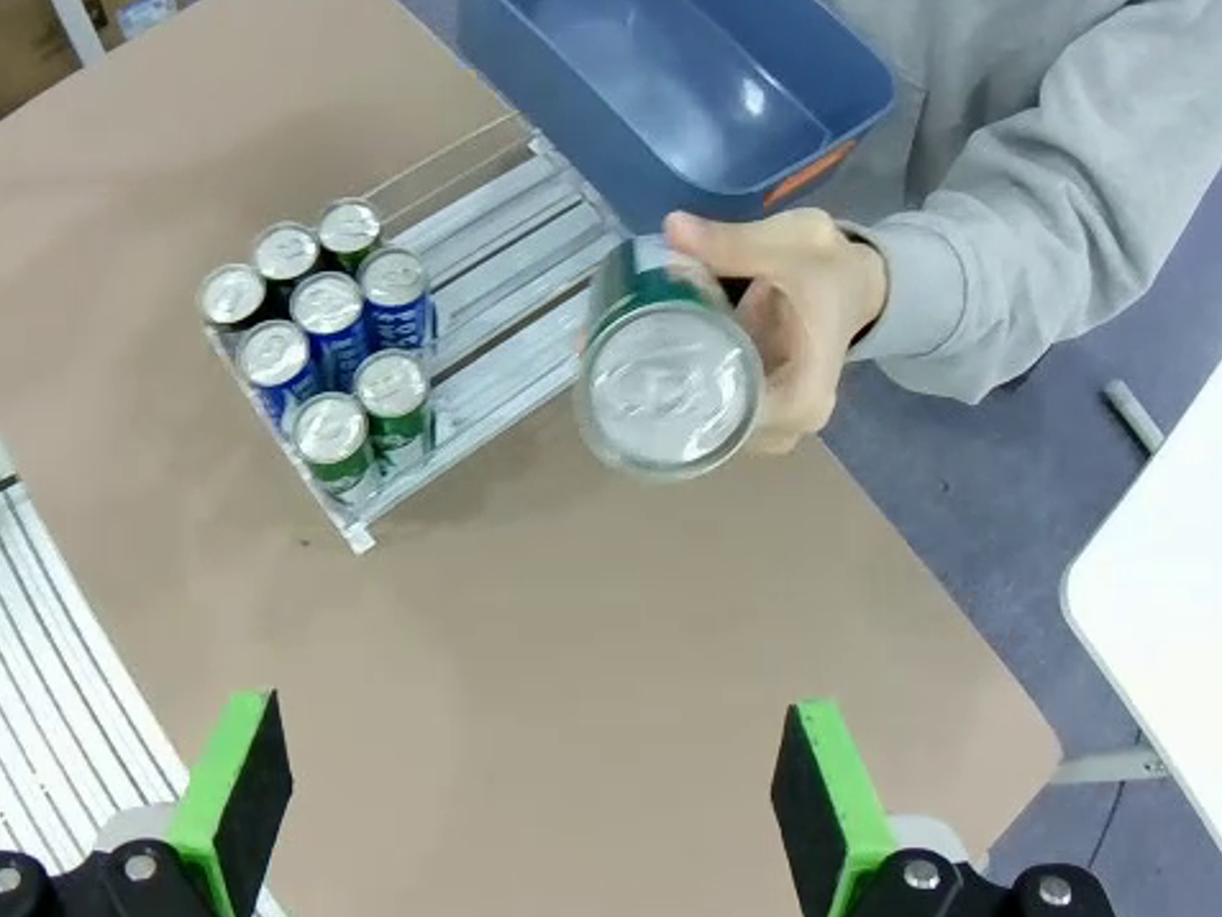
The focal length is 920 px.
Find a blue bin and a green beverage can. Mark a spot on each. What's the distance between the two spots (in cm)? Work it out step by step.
Blue bin: at (662, 52), depth ≈ 64.6 cm
Green beverage can: at (667, 393), depth ≈ 25.9 cm
Gap in the image plane ≈ 29.7 cm
Depth gap = 64.6 - 25.9 = 38.7 cm
Total distance = sqrt(gap in the image plane^2 + depth gap^2) = sqrt(29.7^2 + 38.7^2) = 48.8 cm
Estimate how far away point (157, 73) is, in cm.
90.9
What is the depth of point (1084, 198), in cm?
46.5
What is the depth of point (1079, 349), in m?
1.86
